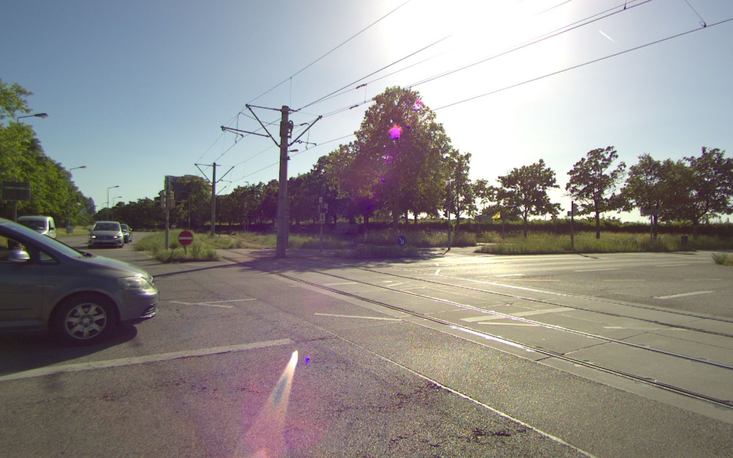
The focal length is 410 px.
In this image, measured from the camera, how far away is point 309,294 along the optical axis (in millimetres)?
8715

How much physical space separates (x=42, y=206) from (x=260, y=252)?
47.6 metres

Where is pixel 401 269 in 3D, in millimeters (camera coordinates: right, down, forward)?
(1185, 1340, 13980)

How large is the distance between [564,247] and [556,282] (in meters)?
18.8

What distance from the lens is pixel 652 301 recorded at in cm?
907

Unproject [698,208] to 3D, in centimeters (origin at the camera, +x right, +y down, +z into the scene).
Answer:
(4443, -267, 5575)

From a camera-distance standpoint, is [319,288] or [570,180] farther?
[570,180]

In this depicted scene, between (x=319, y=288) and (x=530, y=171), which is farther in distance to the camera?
(x=530, y=171)

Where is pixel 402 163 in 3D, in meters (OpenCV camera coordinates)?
(2.82, -4.99, 32.24)

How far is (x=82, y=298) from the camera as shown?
4.91 metres

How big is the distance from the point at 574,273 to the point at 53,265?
1468 cm

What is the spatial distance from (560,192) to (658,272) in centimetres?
4059

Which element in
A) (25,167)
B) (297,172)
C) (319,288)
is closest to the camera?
(319,288)

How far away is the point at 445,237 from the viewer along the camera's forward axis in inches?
1347

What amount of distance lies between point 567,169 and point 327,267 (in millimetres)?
46594

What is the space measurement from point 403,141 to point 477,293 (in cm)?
2496

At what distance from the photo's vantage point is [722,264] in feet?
61.3

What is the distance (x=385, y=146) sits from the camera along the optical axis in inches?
1355

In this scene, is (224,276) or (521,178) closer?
(224,276)

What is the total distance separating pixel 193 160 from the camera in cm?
3809

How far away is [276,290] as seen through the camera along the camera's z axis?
9180 mm

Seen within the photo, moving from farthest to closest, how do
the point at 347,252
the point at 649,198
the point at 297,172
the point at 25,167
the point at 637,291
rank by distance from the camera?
the point at 297,172
the point at 649,198
the point at 25,167
the point at 347,252
the point at 637,291

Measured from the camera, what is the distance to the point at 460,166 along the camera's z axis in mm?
52094
